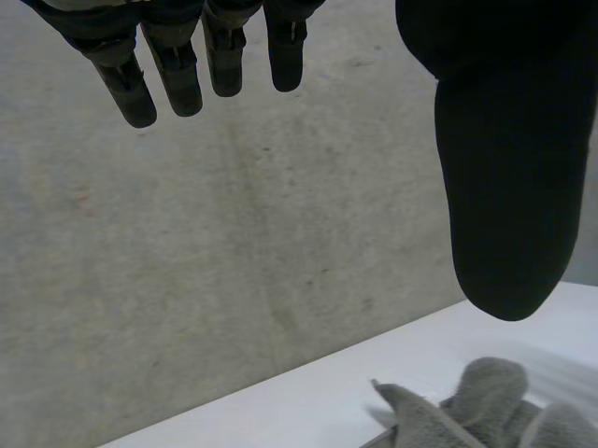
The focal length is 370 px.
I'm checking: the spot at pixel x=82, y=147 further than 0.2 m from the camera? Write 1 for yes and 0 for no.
1
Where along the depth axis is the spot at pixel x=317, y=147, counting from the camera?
The camera is 73.9 cm from the spot at pixel x=317, y=147.
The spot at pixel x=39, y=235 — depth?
The camera is 58.3 cm from the spot at pixel x=39, y=235.
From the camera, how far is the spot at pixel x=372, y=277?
78.3 cm from the camera.
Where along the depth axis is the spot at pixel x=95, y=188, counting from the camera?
60.7 cm or so.
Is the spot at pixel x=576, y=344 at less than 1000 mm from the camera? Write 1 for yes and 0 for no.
1
